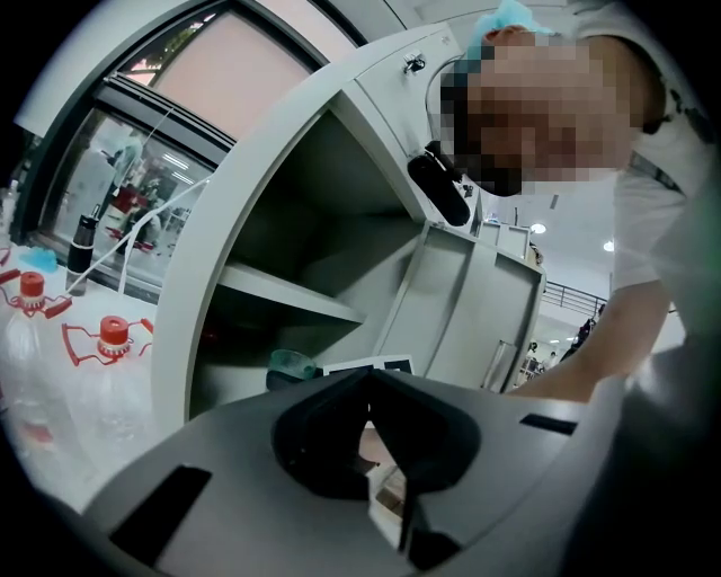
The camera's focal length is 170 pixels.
depth from camera for point x=313, y=268
Answer: 49cm.
Nearer to camera: point x=503, y=356, or point x=353, y=207?
Answer: Point x=503, y=356.
How far away from the viewer does point x=330, y=290 sit?
Answer: 42cm.
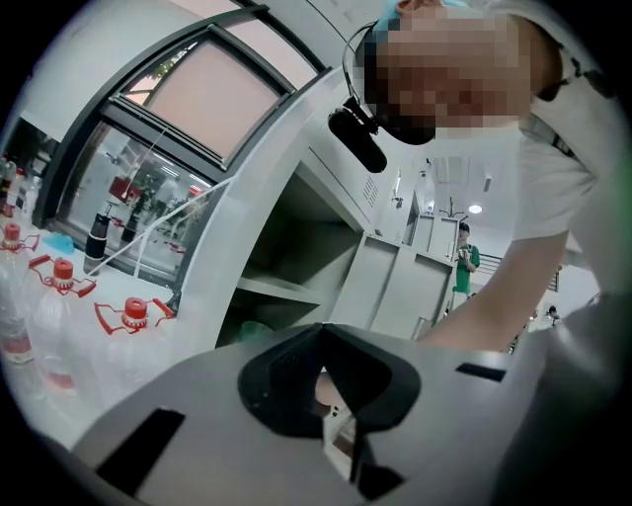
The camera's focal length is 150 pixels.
depth from camera for point x=392, y=207
Answer: 47cm.
Nearer to camera: the white cabinet at x=295, y=266, or point x=437, y=275?
Answer: Point x=437, y=275.
How far away from the viewer does point x=329, y=142 sit?
Answer: 24cm.
